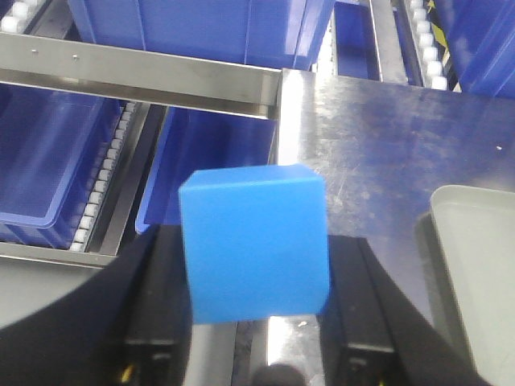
Question: Tell me the width of the blue block near (254,225) in the real world.
A. 0.8 inches B. 1.3 inches C. 0.5 inches D. 2.2 inches
Answer: B

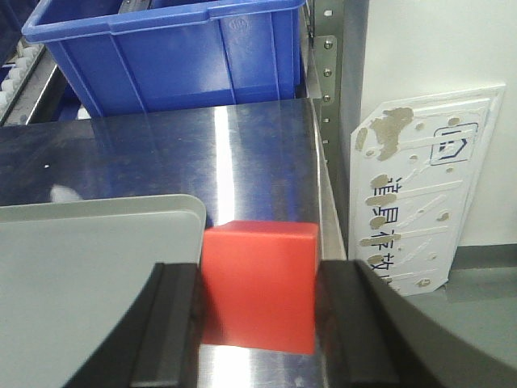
Question: Tell me the width of the red block near (259,264) in the real world.
A. 1.2 inches B. 0.6 inches C. 0.3 inches D. 0.2 inches
Answer: A

